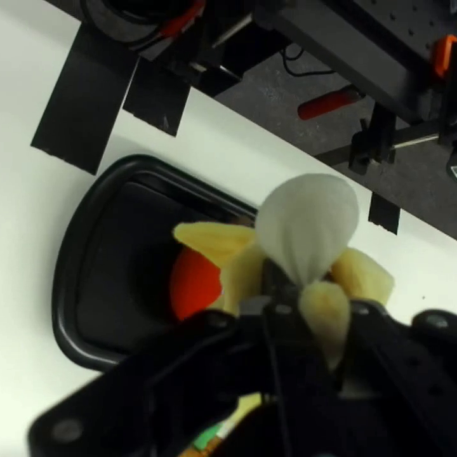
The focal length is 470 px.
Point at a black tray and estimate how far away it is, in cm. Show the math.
Position in the image: (120, 248)
Edge pixels: (61, 349), (191, 176)
Size in pixels = sqrt((191 - 61)^2 + (349 - 176)^2) = 216 px
Actual size ≈ 15.6 cm
Distance from the camera = focal length * actual size / size in pixels = 470 * 15.6 / 216 = 33.9 cm
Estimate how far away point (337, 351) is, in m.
0.12
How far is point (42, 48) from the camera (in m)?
0.33
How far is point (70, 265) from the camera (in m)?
0.30
